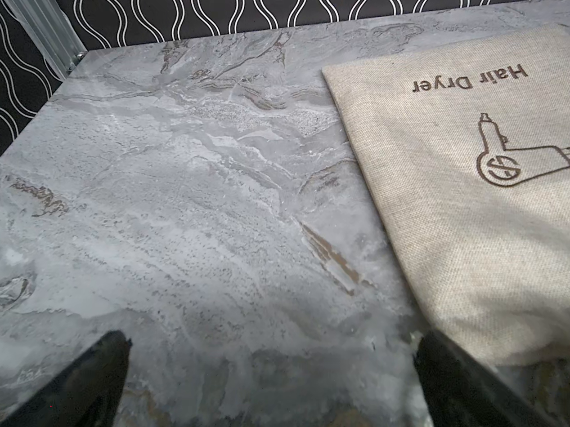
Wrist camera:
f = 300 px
lateral correction for the beige pouch (cm; use signs: + is right) = 14.7
the beige pouch distance from viewpoint (cm) = 17.5
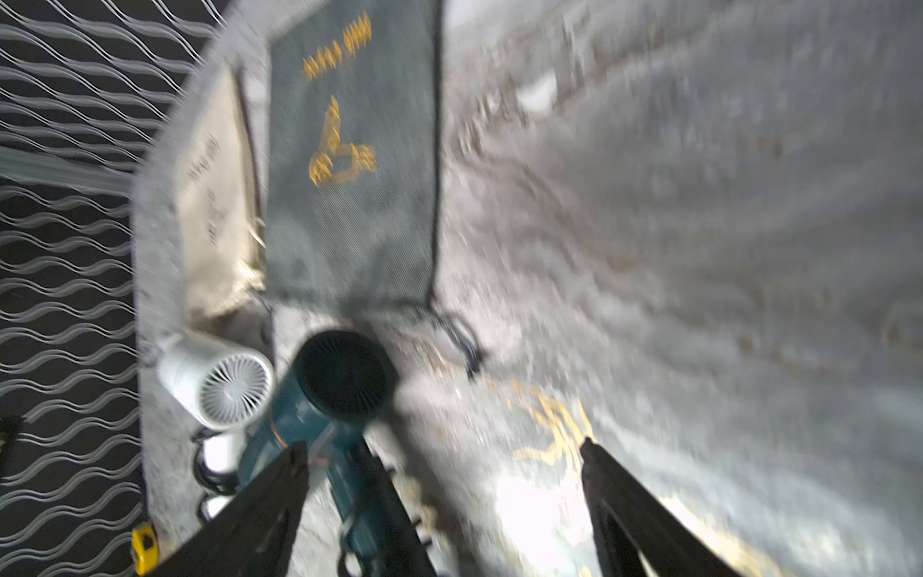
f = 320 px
lateral correction for the teal dryer seen at [320, 399] (cm; count right as positive) = -7.1
the teal dryer seen at [320, 399] distance from viewpoint (cm) = 17.8
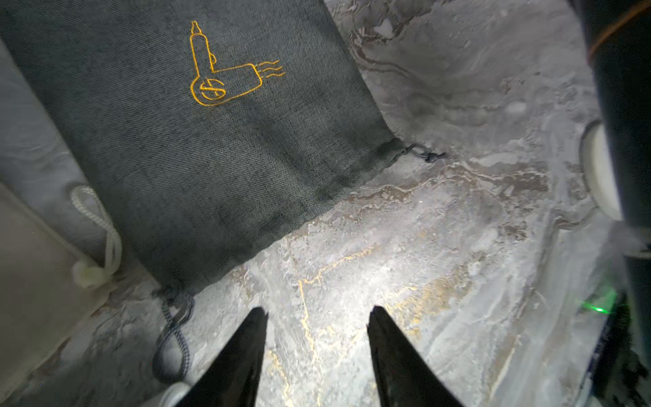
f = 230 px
lateral correction for the grey pouch seen at [211, 141] (cm; positive means right) = -7.9
the grey pouch seen at [211, 141] distance from viewpoint (cm) = 16.5
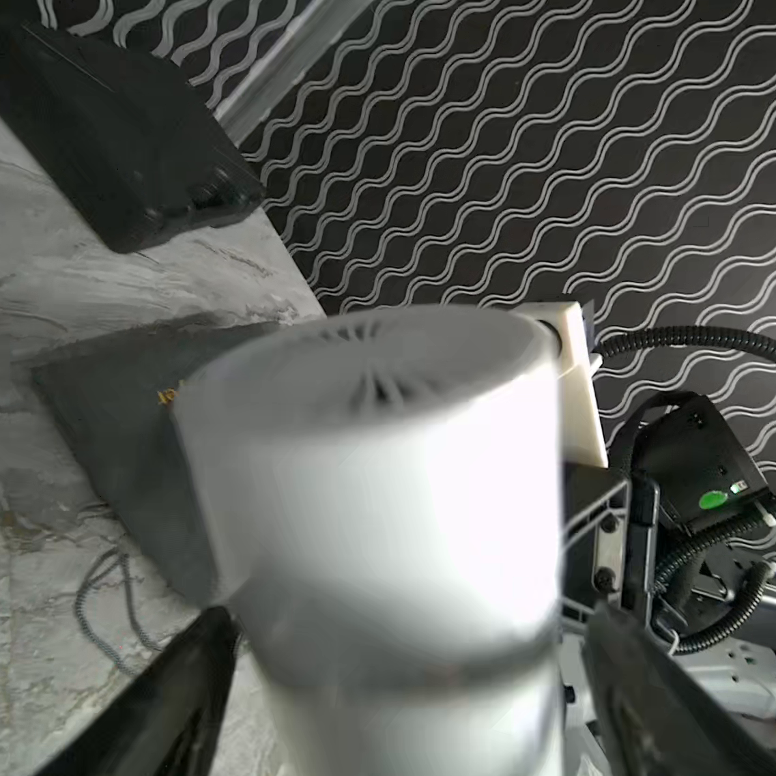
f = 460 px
lateral correction for the grey pouch seen at [111, 412] (cm; positive means right) = -21.9
the grey pouch seen at [111, 412] distance from viewpoint (cm) = 33.0
